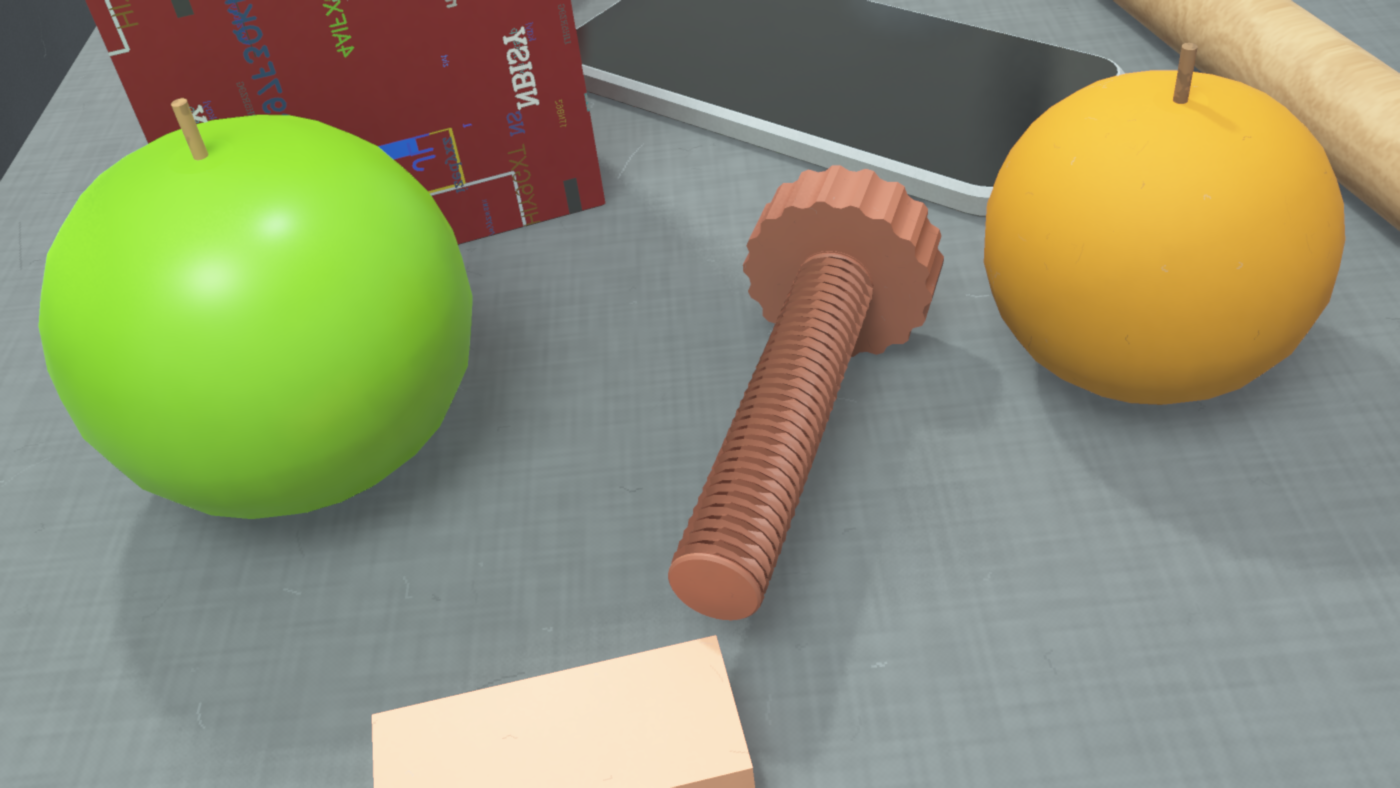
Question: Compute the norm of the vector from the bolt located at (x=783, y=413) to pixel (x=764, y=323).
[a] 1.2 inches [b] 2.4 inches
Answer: [b] 2.4 inches

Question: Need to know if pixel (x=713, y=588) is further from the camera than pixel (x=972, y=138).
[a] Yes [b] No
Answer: [b] No

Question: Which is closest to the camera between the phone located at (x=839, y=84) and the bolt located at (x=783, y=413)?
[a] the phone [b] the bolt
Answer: [b] the bolt

